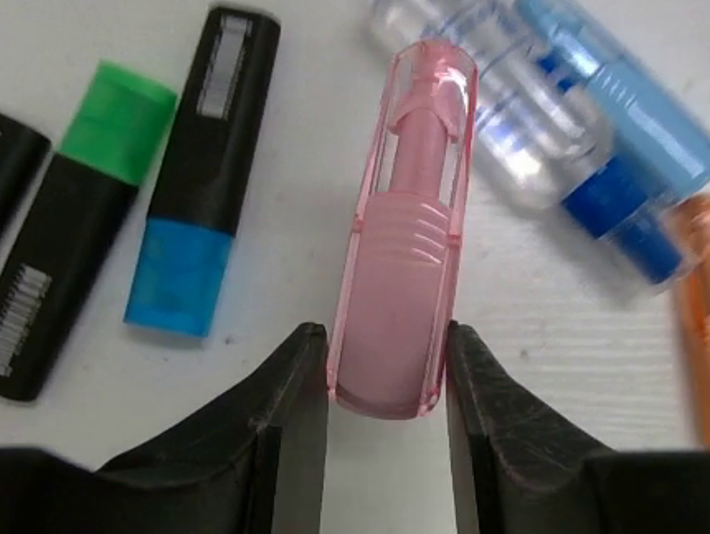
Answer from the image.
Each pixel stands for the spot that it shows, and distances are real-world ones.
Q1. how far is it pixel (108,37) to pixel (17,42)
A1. 1.2 inches.

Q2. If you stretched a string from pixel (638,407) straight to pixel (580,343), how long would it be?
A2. 1.1 inches.

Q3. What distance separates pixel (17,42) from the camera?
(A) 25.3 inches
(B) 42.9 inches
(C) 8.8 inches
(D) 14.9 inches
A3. (C)

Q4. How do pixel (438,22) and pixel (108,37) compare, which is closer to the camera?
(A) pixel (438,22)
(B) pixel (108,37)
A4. (A)

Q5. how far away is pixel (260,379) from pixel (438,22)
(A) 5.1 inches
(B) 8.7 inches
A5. (A)

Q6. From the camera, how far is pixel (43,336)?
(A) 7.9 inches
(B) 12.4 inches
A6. (A)

